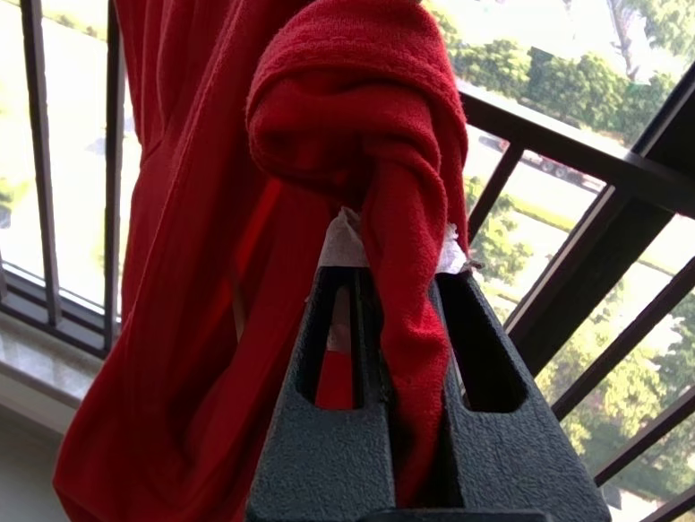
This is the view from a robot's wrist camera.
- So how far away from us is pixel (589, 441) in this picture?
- about 90.8 centimeters
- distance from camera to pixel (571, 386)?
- about 83.9 centimeters
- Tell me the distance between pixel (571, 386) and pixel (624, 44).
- about 47.0 centimeters
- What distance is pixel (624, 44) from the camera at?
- about 59.9 centimeters
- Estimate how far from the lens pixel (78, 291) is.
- about 109.1 centimeters
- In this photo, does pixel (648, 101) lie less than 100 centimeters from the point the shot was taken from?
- yep
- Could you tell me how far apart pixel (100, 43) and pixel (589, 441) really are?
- about 91.5 centimeters
